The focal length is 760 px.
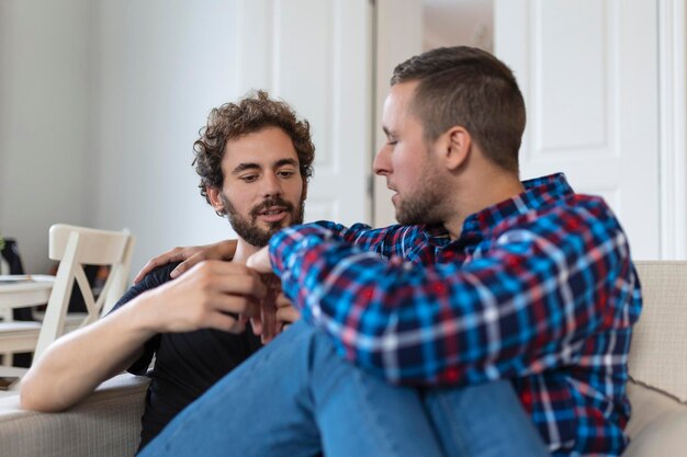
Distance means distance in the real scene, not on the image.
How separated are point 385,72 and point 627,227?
1376 millimetres

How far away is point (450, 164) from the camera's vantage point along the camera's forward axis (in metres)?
1.08

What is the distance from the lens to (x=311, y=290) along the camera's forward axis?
32.9 inches

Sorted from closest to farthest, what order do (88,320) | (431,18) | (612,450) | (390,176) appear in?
(612,450), (390,176), (88,320), (431,18)

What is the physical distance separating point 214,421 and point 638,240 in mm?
2041

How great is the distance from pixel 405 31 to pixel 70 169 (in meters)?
2.25

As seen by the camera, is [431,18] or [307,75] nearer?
[307,75]

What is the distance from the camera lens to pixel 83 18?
4.68 meters

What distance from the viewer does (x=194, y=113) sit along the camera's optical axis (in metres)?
4.14

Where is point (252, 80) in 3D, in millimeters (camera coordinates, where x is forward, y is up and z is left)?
(3365, 658, 402)

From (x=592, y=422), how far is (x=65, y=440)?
72 centimetres

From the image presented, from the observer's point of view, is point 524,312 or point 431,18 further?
point 431,18

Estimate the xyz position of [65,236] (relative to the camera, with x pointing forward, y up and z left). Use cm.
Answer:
(241, -2, 88)

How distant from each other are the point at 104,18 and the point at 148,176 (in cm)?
110

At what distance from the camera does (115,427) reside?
1182mm

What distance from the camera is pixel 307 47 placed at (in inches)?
130

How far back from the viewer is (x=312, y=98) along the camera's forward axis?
3311mm

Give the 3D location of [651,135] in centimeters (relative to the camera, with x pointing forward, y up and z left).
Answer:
(259, 32, -105)

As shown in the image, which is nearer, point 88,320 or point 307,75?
point 88,320

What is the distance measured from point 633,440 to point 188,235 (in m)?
3.32

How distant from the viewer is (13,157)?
425 cm

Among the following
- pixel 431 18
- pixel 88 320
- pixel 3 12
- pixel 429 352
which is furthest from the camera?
pixel 431 18

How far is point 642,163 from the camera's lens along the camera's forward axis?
259 cm
